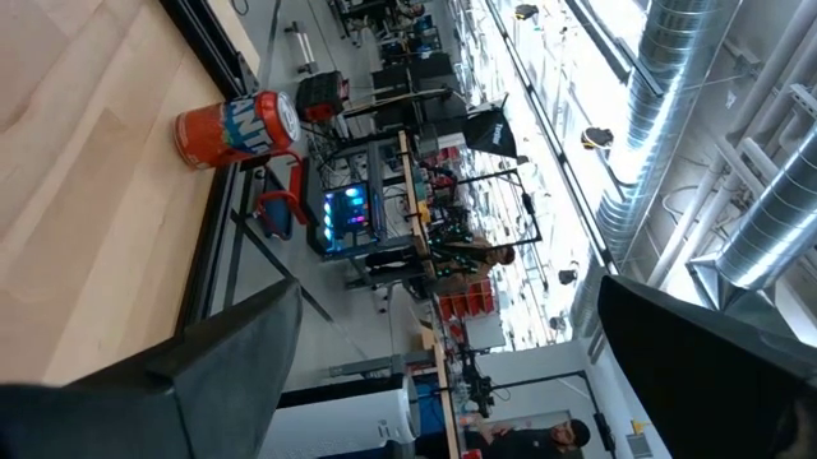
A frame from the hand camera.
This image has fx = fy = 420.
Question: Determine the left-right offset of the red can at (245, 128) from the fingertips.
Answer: 0.179 meters left

